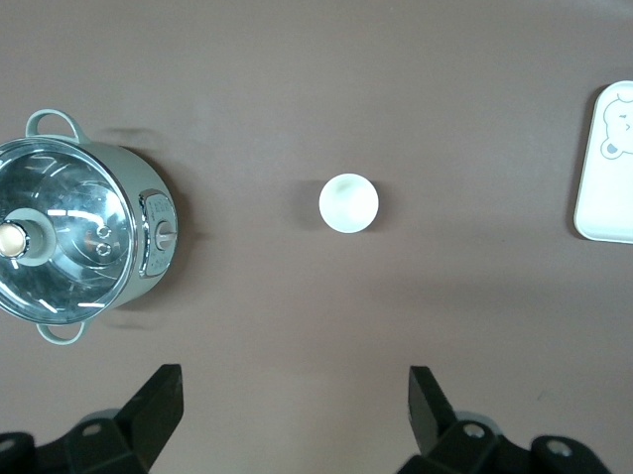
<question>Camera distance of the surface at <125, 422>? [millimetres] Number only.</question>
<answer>114</answer>
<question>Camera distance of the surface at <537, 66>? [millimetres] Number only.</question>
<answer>537</answer>
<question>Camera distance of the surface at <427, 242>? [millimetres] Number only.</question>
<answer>583</answer>
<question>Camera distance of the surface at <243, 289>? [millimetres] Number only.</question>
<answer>618</answer>
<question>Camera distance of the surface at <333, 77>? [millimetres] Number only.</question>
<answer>563</answer>
